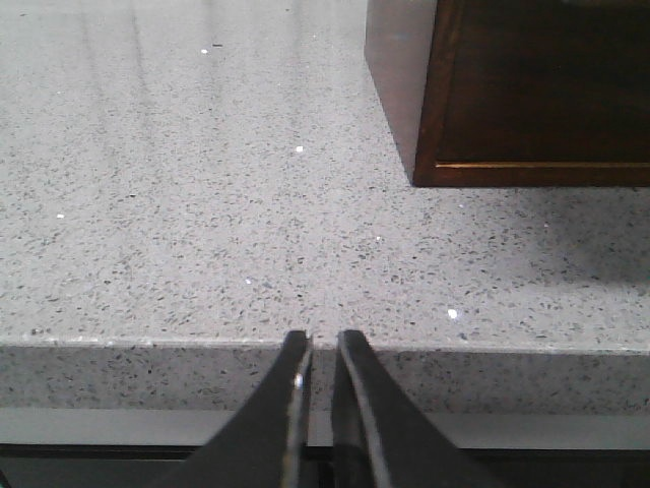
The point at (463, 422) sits 20.1 cm from the camera.
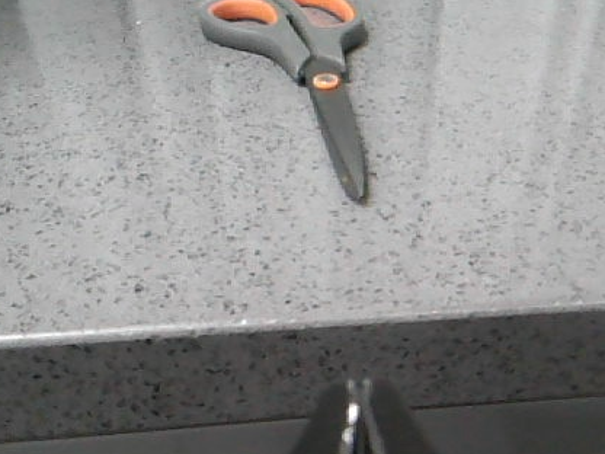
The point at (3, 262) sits 22.3 cm from the camera.
